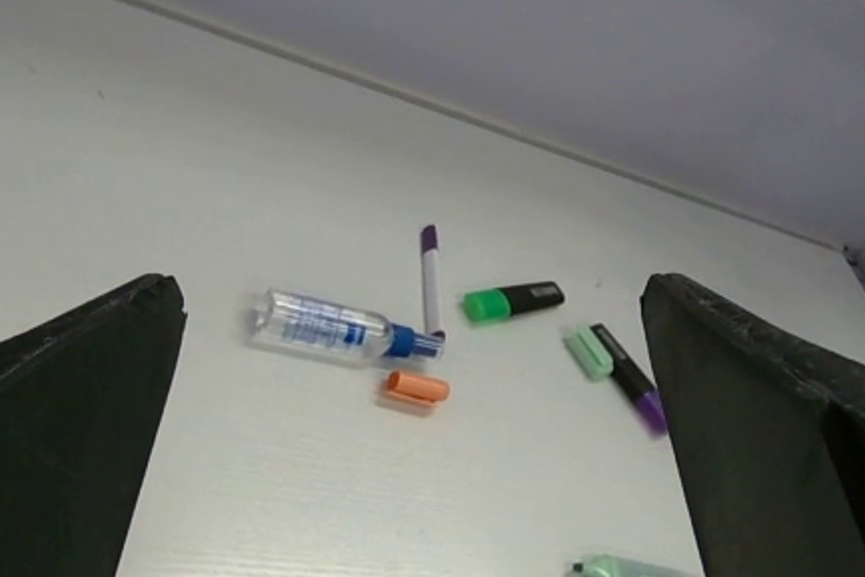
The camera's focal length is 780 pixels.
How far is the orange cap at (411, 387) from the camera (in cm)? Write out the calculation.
Actual span ≈ 4.4 cm
Endpoints: (386, 382), (449, 396)
Span in the image = √((449 - 386)² + (396 - 382)²) = 65 px
Depth = focal length × actual span / span in the image = 780 × 4.4 / 65 = 52.8 cm
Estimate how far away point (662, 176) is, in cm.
96.5
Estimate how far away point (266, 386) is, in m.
0.492
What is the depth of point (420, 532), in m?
0.470
